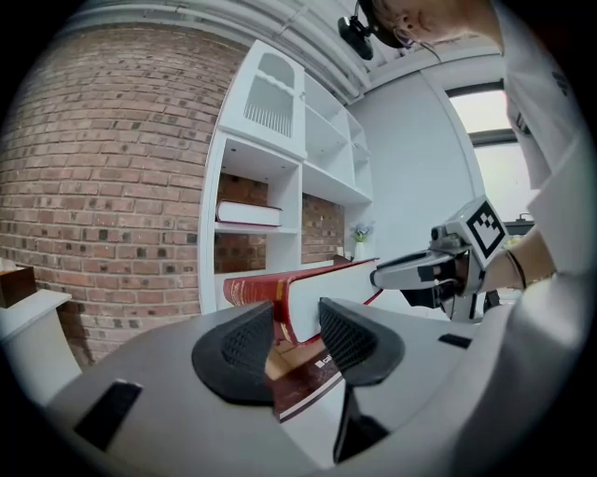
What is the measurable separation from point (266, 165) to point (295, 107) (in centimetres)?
27.3

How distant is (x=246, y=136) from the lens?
1.094ft

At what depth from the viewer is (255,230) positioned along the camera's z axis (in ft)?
1.211

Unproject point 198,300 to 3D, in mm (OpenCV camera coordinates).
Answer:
(-421, 276, 493)

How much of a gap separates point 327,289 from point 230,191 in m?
0.626

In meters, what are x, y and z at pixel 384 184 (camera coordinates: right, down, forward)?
(0.634, -0.370, 0.892)

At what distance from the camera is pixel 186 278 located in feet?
1.540

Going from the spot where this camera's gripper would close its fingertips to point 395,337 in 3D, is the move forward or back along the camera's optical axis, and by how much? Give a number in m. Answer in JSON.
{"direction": "back", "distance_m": 0.057}

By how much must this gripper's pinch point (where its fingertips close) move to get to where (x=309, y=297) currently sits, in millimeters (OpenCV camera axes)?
(3, 2, 10)

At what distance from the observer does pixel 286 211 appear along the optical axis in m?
0.507

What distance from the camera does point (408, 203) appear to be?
2.566ft

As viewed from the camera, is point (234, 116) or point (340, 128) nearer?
point (234, 116)

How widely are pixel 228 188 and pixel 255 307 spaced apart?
2.046 feet

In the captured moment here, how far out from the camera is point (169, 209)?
43.1 cm

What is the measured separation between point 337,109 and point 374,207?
2.456 ft

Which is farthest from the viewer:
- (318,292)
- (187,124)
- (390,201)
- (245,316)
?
(390,201)

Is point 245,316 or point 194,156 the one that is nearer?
point 245,316

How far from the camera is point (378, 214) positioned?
908 millimetres

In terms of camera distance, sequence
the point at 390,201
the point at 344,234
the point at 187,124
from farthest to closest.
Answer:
the point at 344,234 → the point at 390,201 → the point at 187,124

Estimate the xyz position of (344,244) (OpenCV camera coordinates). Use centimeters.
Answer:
(38.2, 7.1, 110.0)

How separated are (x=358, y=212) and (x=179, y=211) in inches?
42.72

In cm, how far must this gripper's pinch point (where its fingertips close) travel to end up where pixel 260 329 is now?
4.4

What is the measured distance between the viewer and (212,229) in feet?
0.959

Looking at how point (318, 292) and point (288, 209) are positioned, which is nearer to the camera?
point (318, 292)

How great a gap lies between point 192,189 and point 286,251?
0.467 meters

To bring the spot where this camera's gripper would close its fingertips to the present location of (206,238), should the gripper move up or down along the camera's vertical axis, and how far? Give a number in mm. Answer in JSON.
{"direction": "up", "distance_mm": 48}

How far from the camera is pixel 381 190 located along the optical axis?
908mm
